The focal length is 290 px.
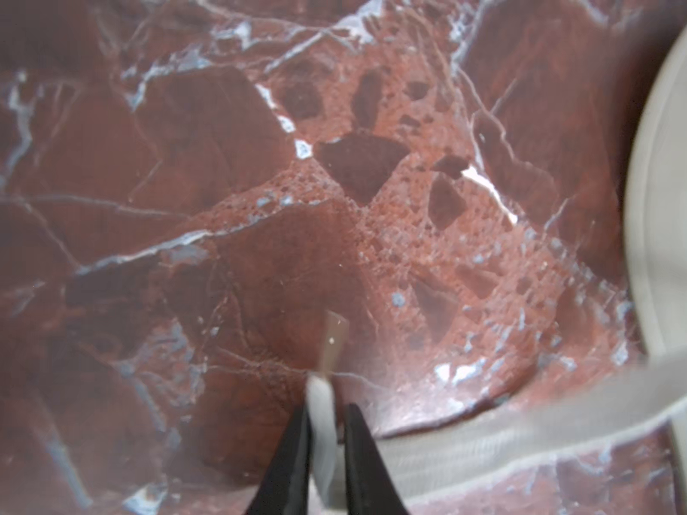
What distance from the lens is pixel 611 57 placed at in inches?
4.63

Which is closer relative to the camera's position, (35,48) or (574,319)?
(35,48)

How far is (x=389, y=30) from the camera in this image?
103mm

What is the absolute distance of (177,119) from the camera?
9.1cm

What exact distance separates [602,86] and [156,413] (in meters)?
0.20

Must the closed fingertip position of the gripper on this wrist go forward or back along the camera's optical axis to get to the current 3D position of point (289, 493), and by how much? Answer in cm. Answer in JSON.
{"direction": "back", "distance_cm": 3.4}

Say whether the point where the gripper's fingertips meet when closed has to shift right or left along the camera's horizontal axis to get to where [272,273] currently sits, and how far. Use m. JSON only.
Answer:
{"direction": "left", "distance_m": 0.018}

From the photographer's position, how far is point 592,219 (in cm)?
11.7

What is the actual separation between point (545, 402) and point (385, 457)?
65 millimetres

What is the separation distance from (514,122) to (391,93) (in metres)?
0.05

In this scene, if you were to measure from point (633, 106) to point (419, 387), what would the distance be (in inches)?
5.17

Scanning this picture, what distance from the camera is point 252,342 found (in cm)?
9.6

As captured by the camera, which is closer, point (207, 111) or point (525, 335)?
point (207, 111)

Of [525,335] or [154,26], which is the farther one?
[525,335]

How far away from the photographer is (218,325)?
0.09 m

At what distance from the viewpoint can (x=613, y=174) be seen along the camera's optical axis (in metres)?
0.12

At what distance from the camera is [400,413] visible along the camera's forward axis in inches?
4.14

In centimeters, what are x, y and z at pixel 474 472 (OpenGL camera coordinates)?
(4.7, -7.3, -10.8)

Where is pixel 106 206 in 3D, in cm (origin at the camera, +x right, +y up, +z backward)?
(-7.6, 1.5, -8.8)

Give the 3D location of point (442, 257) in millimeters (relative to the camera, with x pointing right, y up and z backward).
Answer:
(36, 0, -107)

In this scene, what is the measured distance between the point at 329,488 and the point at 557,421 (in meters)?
0.09

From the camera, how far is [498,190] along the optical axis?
0.11 meters

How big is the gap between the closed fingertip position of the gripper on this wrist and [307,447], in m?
0.01

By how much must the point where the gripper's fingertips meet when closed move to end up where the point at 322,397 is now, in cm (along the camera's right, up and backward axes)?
(-0.1, 0.5, -0.6)
